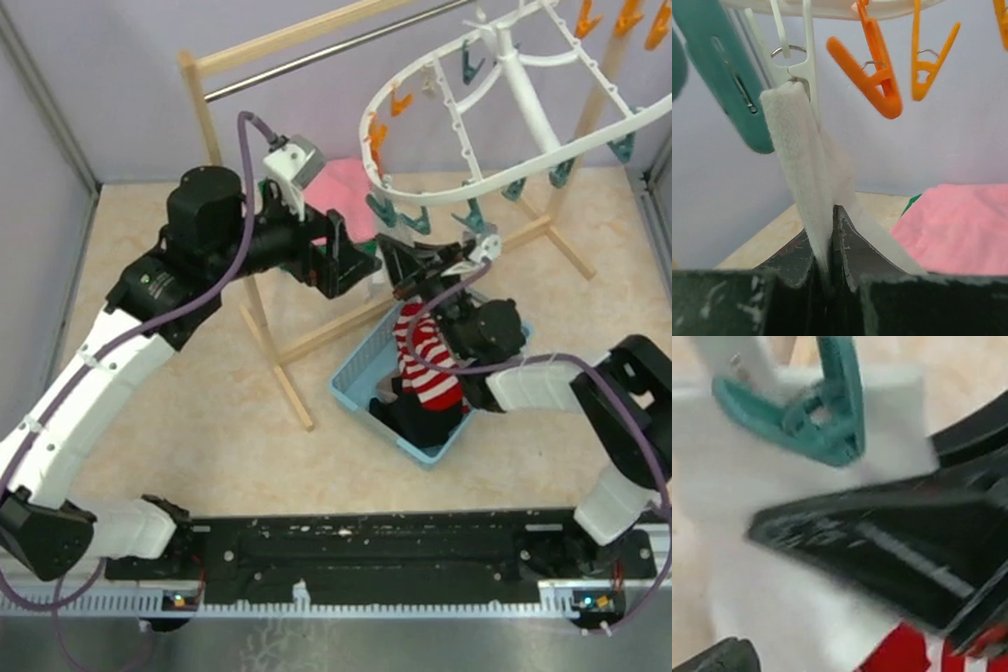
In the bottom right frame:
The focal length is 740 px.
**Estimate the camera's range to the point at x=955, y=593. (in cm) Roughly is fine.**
That's 26 cm.

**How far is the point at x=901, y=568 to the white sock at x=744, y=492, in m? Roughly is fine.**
My estimate is 0.06 m.

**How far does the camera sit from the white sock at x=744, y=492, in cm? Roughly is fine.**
Looks like 25 cm.

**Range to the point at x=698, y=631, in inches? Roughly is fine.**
Roughly 20 in from the viewpoint.

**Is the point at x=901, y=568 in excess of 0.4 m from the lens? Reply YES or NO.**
NO

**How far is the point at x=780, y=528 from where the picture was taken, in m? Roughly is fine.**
Its depth is about 0.25 m.

